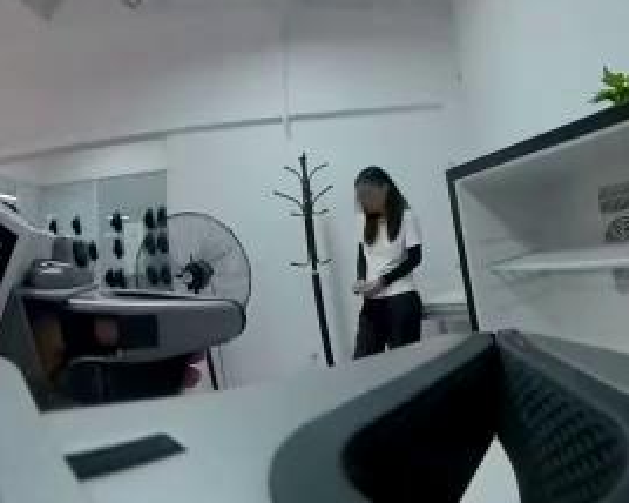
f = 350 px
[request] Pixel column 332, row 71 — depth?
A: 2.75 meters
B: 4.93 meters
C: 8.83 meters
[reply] A
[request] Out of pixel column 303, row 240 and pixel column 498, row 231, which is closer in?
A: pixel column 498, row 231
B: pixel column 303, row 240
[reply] A
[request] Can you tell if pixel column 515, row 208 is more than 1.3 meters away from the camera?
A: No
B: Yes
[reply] A
